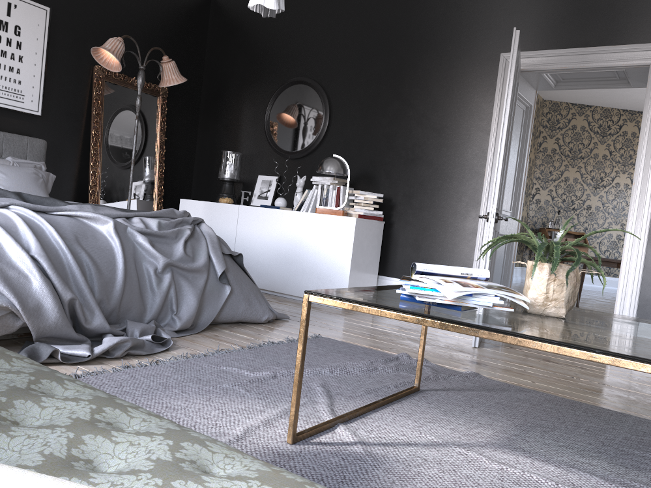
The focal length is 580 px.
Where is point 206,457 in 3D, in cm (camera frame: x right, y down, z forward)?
(-18, 33, 88)

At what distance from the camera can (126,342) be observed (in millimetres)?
2961

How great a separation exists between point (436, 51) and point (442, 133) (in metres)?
0.82

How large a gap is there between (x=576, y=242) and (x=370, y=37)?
4.56m

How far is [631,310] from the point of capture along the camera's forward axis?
4.65 m

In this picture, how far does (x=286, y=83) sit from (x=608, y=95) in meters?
7.72

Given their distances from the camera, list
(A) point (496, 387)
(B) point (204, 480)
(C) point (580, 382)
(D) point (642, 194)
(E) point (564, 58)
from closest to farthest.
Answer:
(B) point (204, 480)
(A) point (496, 387)
(C) point (580, 382)
(D) point (642, 194)
(E) point (564, 58)

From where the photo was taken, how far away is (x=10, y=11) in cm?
541

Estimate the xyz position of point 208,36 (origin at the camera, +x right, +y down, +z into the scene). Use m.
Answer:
(-1.51, -2.67, 7.47)

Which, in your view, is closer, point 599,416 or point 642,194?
point 599,416

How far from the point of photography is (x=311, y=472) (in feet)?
6.10

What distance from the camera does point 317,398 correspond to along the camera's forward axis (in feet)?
8.65

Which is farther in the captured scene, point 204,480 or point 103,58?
point 103,58

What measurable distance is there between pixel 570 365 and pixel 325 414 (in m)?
2.44

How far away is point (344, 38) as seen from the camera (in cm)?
630

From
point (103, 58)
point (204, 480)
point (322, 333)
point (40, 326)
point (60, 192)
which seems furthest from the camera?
point (60, 192)

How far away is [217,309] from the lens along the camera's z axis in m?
3.96

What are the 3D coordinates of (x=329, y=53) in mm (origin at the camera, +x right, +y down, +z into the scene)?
(43, -2103, 6406)

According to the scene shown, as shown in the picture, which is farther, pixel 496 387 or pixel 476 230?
pixel 476 230

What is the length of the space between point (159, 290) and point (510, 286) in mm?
3732

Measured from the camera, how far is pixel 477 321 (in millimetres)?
1769

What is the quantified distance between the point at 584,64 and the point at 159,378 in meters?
4.31

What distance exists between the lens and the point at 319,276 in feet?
18.3
